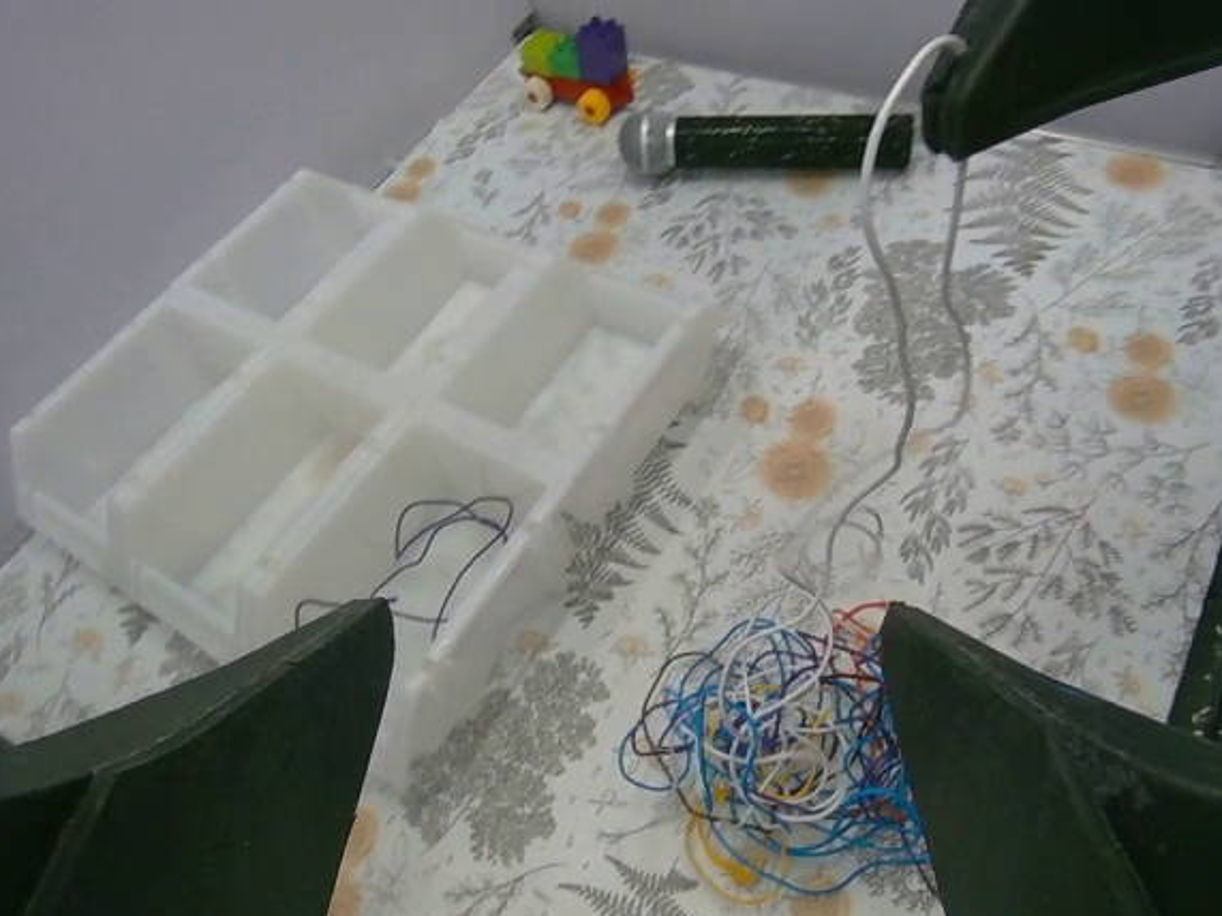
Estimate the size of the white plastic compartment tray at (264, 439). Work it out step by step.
Actual size ≈ 34.7 cm
Opposite edges: (194, 640), (480, 234)
Apparent size = √((480 - 194)² + (640 - 234)²) = 497 px
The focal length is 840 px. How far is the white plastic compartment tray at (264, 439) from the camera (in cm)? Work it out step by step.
Distance = focal length · actual size / apparent size = 840 · 34.7 / 497 = 58.6 cm
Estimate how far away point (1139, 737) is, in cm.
8.7
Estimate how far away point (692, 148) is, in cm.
66.5
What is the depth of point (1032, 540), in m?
0.483
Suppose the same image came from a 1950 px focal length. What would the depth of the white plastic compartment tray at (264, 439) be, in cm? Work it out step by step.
Distance = focal length · actual size / apparent size = 1950 · 34.7 / 497 = 136.1 cm
